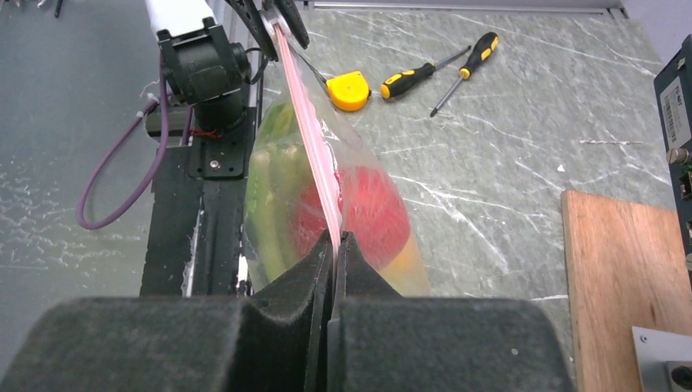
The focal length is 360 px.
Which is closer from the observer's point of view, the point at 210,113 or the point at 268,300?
the point at 268,300

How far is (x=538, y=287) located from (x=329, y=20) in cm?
52.4

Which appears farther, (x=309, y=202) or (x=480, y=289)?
(x=480, y=289)

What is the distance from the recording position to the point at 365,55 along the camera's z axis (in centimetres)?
57.8

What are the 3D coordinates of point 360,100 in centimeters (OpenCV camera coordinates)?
(1.1, -13.7, 51.3)

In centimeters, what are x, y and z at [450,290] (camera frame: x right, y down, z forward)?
(11.8, 11.6, 42.8)

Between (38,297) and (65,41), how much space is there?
1.276ft

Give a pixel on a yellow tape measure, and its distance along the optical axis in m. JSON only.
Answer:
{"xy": [348, 89], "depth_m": 0.519}

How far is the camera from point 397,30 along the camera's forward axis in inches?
24.00

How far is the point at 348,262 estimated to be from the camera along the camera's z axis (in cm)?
10.5

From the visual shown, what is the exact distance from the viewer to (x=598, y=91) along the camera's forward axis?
590mm

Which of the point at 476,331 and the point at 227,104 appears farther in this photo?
the point at 227,104

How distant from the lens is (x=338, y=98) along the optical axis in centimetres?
51.3

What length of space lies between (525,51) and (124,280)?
2.274 feet

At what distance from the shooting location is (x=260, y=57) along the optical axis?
555 millimetres

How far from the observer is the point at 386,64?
1.883ft

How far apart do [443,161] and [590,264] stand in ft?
0.744

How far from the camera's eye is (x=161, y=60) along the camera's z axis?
383 millimetres
